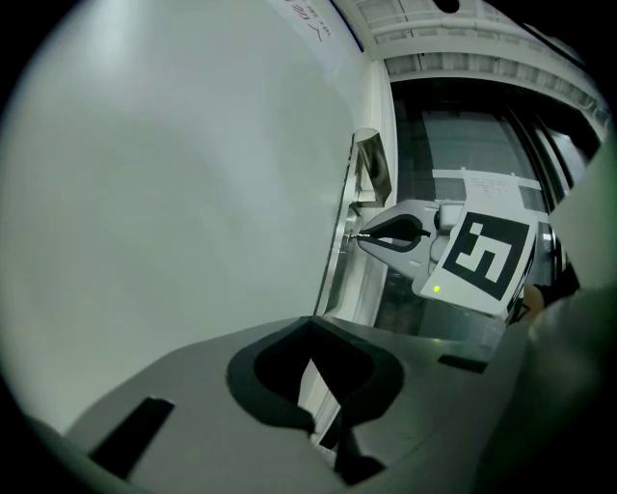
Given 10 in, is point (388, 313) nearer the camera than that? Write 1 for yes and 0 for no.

0

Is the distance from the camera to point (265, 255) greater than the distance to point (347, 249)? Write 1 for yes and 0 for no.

0

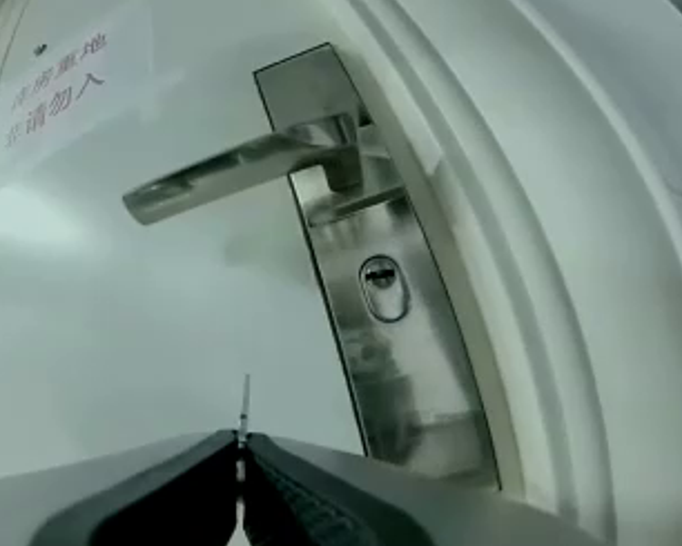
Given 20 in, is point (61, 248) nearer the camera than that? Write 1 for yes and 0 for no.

1

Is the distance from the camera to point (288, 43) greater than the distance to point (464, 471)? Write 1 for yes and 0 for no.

1

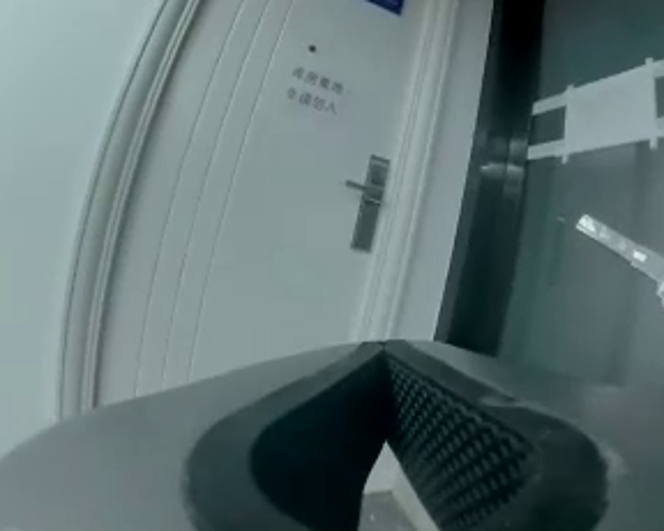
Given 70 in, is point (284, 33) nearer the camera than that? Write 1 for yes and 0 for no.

1

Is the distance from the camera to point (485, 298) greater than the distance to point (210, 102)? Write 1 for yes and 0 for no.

1

